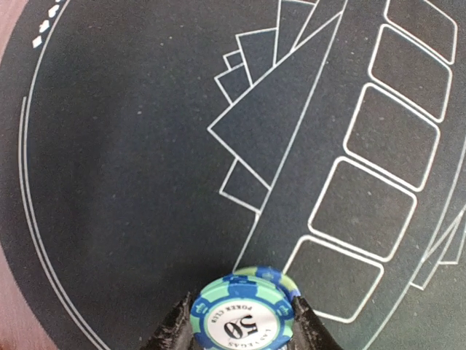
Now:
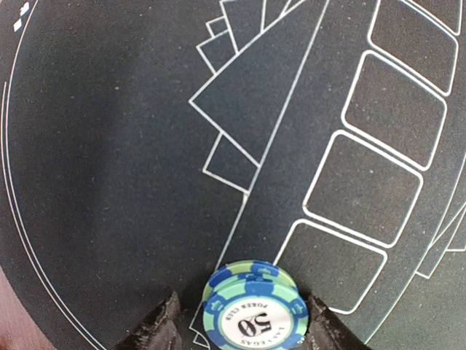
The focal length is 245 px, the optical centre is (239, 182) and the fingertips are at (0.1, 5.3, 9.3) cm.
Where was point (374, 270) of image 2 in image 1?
[372, 281]
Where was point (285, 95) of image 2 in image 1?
[294, 125]
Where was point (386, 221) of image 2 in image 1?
[383, 237]
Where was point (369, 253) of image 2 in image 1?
[367, 266]
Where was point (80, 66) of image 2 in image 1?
[102, 89]
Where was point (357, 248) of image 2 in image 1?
[356, 261]
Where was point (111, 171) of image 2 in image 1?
[132, 190]
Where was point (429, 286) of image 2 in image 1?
[423, 297]
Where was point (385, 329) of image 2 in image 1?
[383, 337]
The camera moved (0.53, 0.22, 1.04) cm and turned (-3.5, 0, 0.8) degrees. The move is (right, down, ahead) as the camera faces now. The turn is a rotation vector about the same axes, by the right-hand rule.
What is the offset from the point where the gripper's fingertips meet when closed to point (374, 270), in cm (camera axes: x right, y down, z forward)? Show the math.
Same point in image 1: (372, 281)
Lens distortion: too large to triangulate
Estimated depth ≈ 8.9 cm
Right of the camera ≈ 5.8 cm
Down from the camera ≈ 3.7 cm
Offset = (right, down, depth) - fingertips = (5.8, 3.7, 8.9) - (0.1, 5.3, 9.3) = (5.7, -1.6, -0.4) cm
Is that point where the fingertips would close? no
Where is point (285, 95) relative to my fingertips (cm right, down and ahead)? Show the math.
Same point in image 1: (294, 125)
Lens distortion: too large to triangulate
Estimated depth ≈ 8.2 cm
Right of the camera ≈ 1.6 cm
Down from the camera ≈ -3.1 cm
Offset = (right, down, depth) - fingertips = (1.6, -3.1, 8.2) - (0.1, 5.3, 9.3) = (1.5, -8.4, -1.1) cm
Is that point where the fingertips would close? no
